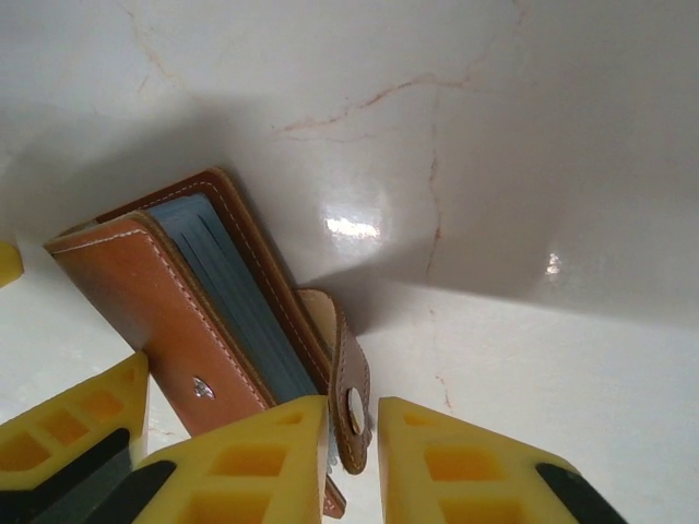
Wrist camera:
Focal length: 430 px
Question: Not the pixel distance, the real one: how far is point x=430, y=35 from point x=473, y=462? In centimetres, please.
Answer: 7.8cm.

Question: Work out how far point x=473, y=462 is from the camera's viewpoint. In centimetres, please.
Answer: 7.0cm.

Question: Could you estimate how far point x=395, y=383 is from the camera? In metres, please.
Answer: 0.134m.

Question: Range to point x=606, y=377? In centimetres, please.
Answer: 10.8cm.

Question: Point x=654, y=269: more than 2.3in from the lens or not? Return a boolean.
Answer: True

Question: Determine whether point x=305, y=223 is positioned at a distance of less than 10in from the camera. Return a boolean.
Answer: True

